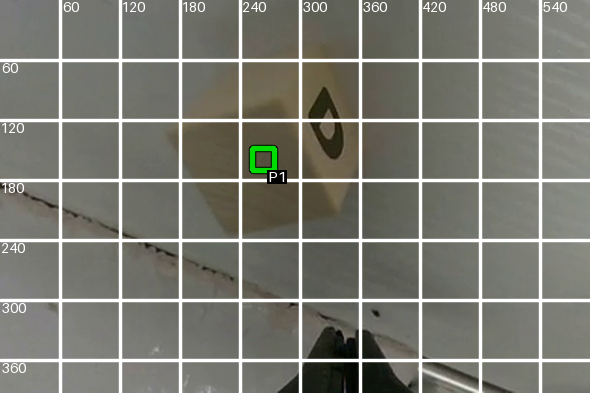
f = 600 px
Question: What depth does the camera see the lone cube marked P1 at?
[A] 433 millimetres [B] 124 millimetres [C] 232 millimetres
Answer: B

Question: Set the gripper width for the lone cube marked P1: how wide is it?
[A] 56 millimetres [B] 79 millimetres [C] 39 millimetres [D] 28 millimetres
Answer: C

